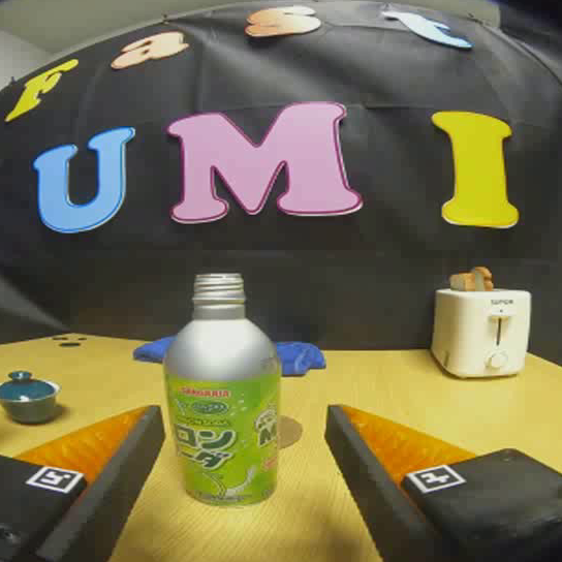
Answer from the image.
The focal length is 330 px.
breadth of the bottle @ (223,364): 0.070 metres
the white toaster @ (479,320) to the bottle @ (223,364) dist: 0.431 metres
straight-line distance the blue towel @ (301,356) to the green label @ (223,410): 0.408 metres
